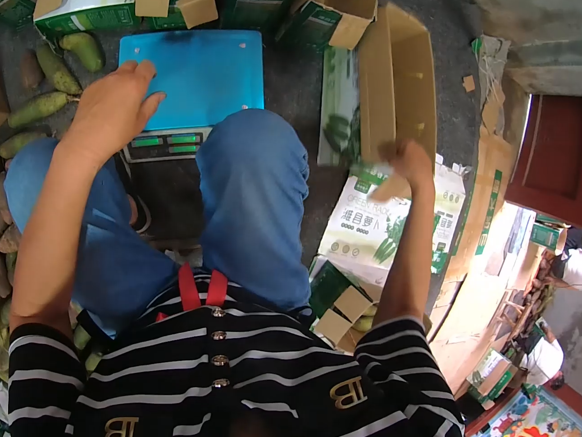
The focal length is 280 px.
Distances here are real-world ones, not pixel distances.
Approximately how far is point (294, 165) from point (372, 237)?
0.656 metres

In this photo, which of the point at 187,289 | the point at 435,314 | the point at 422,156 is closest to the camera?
the point at 187,289

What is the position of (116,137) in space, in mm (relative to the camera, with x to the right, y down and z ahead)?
(-155, -72, 205)

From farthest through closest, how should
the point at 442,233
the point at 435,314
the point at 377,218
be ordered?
the point at 435,314
the point at 442,233
the point at 377,218

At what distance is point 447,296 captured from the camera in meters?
1.211

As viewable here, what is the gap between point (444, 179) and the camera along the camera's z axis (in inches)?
37.83

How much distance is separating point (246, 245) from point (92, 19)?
0.629 meters

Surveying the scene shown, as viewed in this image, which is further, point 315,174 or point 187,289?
point 315,174

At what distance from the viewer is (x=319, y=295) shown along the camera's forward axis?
2.599 feet

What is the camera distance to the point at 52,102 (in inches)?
17.27

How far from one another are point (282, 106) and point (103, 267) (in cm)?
58.0

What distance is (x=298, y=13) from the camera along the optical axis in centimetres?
46.0

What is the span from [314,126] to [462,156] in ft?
2.326

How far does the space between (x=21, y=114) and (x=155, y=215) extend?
1.561 feet

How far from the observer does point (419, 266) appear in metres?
0.394

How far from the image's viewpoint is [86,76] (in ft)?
1.609

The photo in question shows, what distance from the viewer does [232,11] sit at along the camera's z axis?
0.465 m

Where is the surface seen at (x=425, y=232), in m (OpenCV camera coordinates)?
(0.213, 0.025, 0.401)

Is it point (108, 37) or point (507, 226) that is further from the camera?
point (507, 226)

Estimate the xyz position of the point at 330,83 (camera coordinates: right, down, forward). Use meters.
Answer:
(0.109, -0.338, 0.643)

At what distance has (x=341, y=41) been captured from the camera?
1.596 feet

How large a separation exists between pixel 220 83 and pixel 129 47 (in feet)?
0.752
